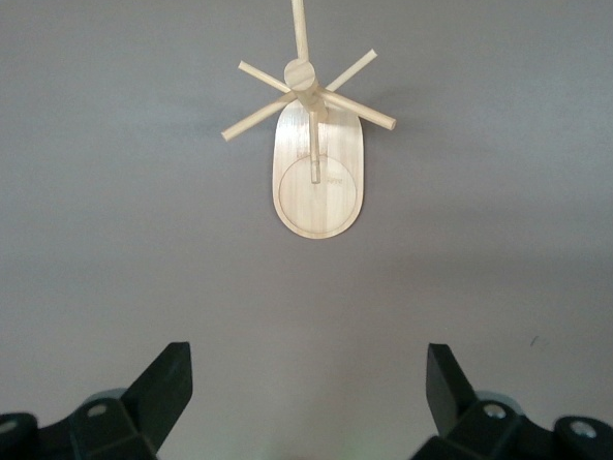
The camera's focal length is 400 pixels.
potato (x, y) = not in the image
